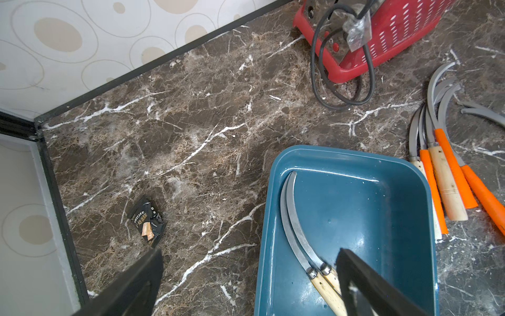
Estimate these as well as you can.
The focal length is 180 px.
<question>How far away is the small black wrapper seen at (x=147, y=224) from the hand's fingertips? Answer in a sentence.</question>
<answer>Measured from the fingertips, the small black wrapper seen at (x=147, y=224) is 29.4cm away.</answer>
<question>Is the dark teal storage box seen at (x=355, y=204) to your left, gripper-wise? (Y/N)</question>
<answer>N</answer>
<question>How far in front of the end effector tip, along its axis, is the dark teal storage box seen at (x=355, y=204)? Answer in a sentence.</question>
<answer>Looking down the gripper's axis, the fingertips are behind the dark teal storage box seen at (x=355, y=204) by 19.6cm.</answer>
